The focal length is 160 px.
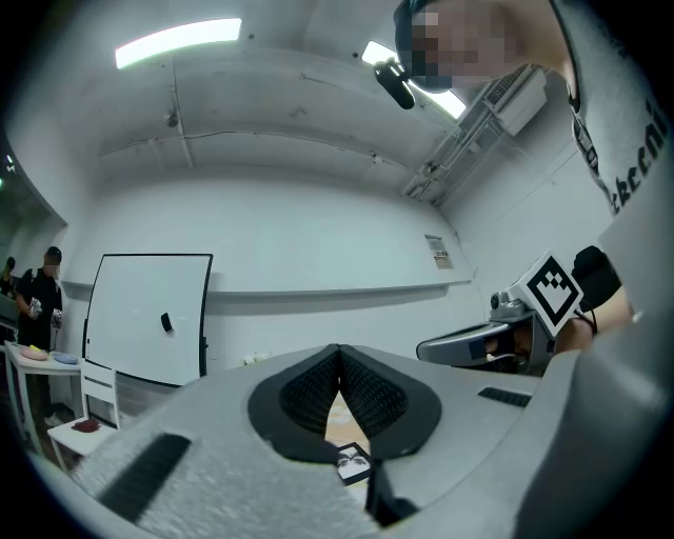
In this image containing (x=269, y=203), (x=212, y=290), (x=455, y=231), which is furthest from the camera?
(x=455, y=231)

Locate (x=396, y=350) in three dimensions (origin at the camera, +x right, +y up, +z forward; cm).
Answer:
(58.9, -81.8, 139.9)

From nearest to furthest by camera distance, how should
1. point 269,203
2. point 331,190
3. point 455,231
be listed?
point 269,203 < point 331,190 < point 455,231

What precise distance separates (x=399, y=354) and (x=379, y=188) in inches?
89.28

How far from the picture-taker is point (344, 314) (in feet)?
4.648

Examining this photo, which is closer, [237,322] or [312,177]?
[237,322]

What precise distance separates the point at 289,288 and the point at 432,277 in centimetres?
164.5

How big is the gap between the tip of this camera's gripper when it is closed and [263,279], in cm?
121.7

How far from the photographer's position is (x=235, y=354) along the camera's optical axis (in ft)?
3.319

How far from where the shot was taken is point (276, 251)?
4.318 feet

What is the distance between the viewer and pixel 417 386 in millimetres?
50

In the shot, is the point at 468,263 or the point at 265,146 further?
the point at 468,263

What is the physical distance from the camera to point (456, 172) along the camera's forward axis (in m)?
2.185

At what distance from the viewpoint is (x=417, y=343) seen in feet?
4.909

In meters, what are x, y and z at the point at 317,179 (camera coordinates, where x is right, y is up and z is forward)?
(-0.246, 1.147, 1.918)

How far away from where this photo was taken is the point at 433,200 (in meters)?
2.663

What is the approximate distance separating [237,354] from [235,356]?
0.077 ft

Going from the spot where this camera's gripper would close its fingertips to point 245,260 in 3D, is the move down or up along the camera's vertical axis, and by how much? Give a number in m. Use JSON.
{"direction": "up", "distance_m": 0.105}

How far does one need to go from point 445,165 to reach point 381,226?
1653 millimetres

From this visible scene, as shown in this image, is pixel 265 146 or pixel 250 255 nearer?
pixel 250 255

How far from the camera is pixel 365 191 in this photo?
2.129m

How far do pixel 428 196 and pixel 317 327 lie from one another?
9.459 ft

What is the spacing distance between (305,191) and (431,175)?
6.647 ft

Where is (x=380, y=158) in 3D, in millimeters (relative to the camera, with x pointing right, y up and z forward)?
(559, 1371, 1739)

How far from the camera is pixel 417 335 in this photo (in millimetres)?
1540

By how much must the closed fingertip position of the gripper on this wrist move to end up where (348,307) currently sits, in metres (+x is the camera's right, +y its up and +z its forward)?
(0.101, -0.331, 1.344)

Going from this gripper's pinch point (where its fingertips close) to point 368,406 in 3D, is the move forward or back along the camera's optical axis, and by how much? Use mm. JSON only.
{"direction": "back", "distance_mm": 45}
